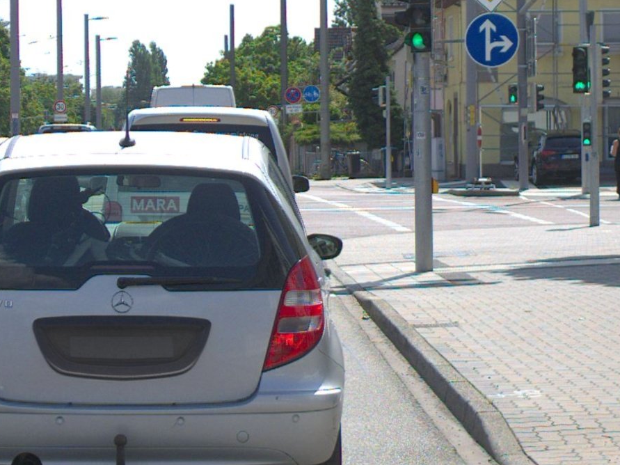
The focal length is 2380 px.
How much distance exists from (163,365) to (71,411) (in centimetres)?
39

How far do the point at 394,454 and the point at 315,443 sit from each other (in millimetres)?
3074

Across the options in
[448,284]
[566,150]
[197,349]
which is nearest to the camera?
[197,349]

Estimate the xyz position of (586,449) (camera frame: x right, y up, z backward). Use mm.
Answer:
(1349, -1053, -11779)

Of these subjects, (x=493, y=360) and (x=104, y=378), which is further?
(x=493, y=360)

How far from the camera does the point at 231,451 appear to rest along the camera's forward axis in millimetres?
8832

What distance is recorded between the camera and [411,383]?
1540 centimetres

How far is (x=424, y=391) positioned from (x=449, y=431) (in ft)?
6.25

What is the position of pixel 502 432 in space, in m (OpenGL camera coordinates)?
(0.98, -1.02, -12.30)

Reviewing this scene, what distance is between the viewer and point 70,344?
891 centimetres

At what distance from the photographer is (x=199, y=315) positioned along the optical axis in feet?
29.2

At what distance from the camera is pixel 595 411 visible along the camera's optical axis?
12.7 m

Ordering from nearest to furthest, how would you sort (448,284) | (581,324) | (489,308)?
(581,324), (489,308), (448,284)

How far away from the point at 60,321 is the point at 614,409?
15.5 feet

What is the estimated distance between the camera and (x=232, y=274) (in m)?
8.96

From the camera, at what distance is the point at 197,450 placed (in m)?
8.82

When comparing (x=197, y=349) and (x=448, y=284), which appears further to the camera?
(x=448, y=284)

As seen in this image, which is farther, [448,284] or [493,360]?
[448,284]

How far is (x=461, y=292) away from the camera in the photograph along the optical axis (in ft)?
72.8

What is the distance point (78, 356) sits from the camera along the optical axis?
897 cm

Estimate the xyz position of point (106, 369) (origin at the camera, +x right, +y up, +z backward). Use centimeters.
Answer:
(-76, -51, -888)

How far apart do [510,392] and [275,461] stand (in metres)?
4.98

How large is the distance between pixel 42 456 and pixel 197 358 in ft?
2.27
